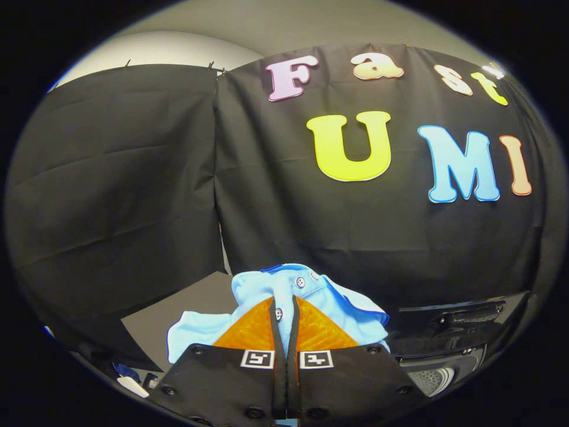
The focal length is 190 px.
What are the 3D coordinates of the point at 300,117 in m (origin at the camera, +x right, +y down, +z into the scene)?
(0.065, -0.474, 0.736)

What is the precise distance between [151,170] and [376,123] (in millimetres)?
908

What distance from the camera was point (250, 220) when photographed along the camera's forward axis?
85.1 cm

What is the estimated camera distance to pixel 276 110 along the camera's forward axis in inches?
29.74

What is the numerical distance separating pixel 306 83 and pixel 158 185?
2.685 feet

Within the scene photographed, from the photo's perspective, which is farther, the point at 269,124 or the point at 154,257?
the point at 269,124

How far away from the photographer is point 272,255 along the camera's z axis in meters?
0.859

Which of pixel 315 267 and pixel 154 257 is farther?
pixel 315 267

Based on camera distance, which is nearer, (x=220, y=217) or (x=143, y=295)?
(x=143, y=295)

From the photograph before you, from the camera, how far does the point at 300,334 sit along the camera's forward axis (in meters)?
0.082

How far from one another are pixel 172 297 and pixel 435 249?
0.822m

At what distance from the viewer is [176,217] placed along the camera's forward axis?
70.9 centimetres

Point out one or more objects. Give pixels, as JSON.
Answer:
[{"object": "light blue shirt", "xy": [290, 290]}, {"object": "dark washing machine", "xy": [456, 331]}]

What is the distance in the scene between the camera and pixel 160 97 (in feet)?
1.970

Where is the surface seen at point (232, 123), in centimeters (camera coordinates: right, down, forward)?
(-24.6, -48.8, 79.7)

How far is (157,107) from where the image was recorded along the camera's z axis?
603 millimetres

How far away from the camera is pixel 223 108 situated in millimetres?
794

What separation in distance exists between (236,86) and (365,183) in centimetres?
84.3
